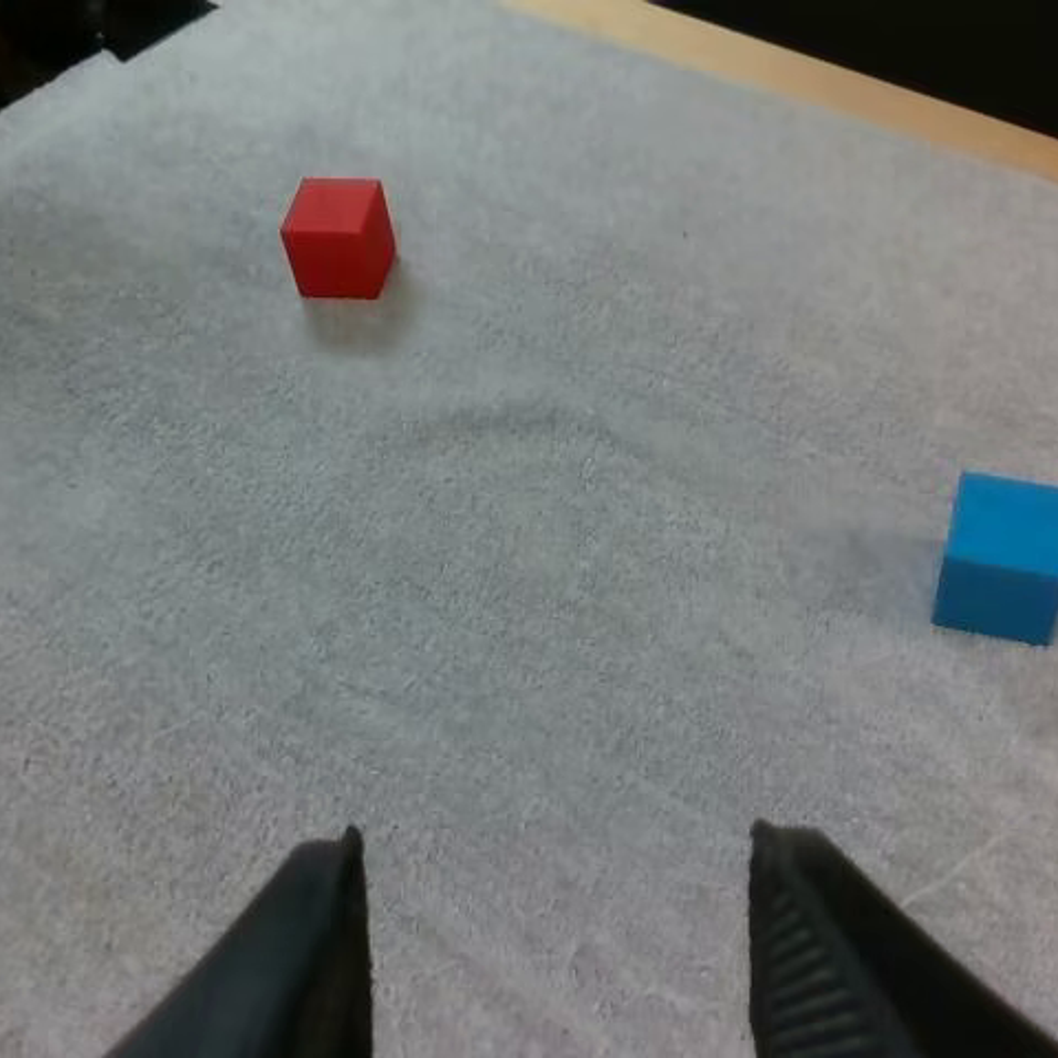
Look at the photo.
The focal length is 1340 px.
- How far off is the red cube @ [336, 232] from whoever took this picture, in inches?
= 23.6
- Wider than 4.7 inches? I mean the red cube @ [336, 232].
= No.
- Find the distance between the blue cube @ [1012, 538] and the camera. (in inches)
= 17.7
